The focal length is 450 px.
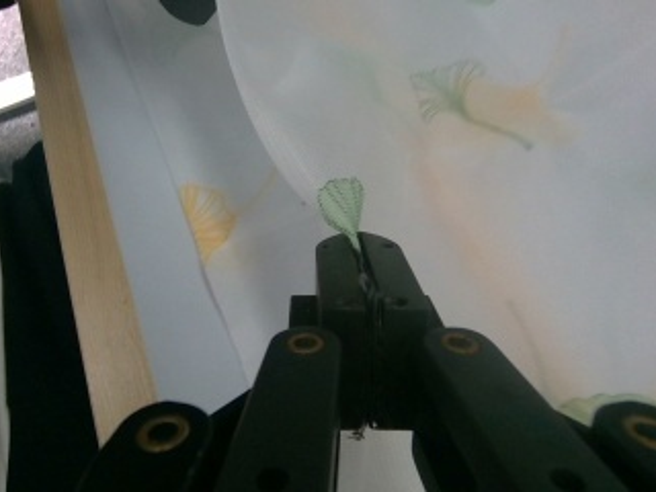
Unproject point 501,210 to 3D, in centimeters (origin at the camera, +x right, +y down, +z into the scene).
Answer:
(6.5, -1.3, 16.9)

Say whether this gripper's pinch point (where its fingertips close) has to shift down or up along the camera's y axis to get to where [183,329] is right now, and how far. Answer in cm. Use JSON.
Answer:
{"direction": "down", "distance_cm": 2.6}

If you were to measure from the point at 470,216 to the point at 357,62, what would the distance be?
94 millimetres

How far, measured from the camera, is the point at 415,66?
206 millimetres

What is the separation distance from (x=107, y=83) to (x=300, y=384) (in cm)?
22.3

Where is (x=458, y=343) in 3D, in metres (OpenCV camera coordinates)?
(0.021, 0.015, 0.071)

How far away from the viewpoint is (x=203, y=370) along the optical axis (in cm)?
16.5

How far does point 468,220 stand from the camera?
16.7 centimetres

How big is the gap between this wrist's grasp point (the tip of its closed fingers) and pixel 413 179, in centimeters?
7.6

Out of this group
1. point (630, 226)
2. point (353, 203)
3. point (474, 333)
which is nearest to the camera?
point (474, 333)

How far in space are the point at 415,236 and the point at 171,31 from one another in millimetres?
171

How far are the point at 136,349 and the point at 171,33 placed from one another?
0.530 ft

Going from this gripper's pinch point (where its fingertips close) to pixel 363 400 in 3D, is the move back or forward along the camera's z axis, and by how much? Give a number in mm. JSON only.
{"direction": "back", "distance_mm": 33}

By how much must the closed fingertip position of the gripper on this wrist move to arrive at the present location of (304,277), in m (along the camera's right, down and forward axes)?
(-0.015, 0.006, 0.058)

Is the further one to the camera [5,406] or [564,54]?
[5,406]

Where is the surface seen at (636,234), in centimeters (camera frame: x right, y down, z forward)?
(11.2, -0.4, 16.4)

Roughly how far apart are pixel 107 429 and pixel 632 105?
25.5cm

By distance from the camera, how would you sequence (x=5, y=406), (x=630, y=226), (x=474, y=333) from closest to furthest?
1. (x=474, y=333)
2. (x=630, y=226)
3. (x=5, y=406)

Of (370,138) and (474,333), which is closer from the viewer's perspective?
(474,333)

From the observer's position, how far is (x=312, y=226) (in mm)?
179

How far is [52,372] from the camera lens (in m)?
0.244

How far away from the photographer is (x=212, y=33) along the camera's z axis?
0.224 m

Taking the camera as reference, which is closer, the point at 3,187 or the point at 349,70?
the point at 349,70

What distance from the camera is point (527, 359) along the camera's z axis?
5.84 inches

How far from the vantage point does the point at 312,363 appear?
0.218 feet

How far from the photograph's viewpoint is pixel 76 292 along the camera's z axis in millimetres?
200

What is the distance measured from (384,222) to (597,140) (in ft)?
0.311
